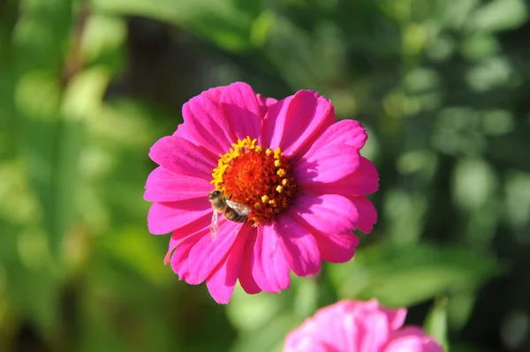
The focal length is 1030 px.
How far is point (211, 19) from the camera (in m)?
0.440
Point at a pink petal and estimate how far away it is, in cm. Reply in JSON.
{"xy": [228, 271], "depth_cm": 30.4}
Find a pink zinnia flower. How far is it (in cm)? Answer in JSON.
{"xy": [262, 179], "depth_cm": 32.0}
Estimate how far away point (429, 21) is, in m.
0.463
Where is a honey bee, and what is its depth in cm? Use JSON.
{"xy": [225, 210], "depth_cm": 31.2}
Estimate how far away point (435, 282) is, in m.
0.460
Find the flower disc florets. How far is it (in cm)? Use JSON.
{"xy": [255, 179], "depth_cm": 32.1}
